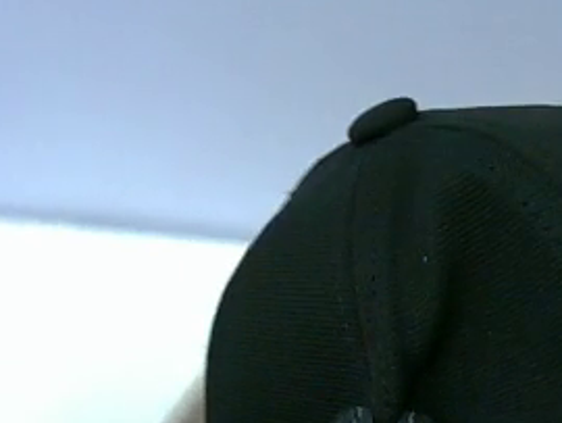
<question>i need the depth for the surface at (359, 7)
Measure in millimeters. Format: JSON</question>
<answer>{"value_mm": 526}</answer>
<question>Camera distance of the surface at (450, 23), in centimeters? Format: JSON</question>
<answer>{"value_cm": 51}</answer>
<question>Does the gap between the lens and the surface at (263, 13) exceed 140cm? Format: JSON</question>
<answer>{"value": false}</answer>
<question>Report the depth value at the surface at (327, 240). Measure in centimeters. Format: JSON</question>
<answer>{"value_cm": 15}</answer>
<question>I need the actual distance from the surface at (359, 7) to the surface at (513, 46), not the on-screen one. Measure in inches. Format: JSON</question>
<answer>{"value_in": 4}</answer>
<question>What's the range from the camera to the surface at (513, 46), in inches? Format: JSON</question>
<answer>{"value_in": 20}</answer>
